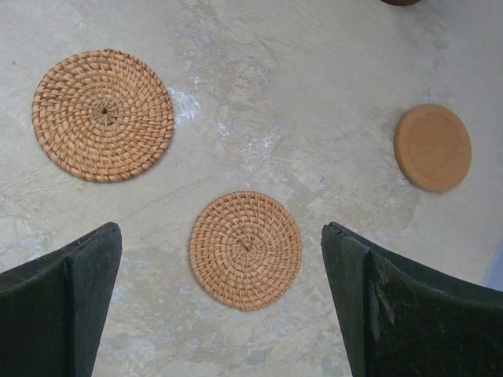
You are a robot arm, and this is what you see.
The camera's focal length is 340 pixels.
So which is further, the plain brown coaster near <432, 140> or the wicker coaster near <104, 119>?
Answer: the plain brown coaster
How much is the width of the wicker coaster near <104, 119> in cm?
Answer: 11 cm
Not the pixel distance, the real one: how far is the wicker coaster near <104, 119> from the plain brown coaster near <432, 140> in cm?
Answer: 31 cm
